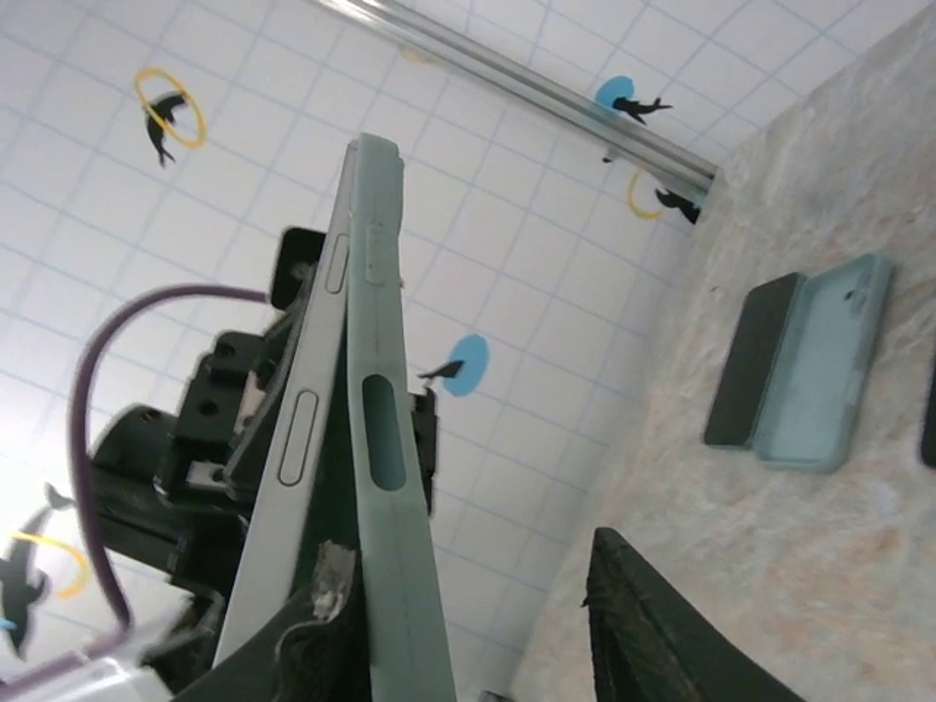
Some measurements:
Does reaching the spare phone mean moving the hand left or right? right
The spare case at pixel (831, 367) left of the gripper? No.
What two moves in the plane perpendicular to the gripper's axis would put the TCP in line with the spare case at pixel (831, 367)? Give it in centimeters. right 22.9; down 9.9
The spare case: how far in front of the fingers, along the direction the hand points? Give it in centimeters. 26.2
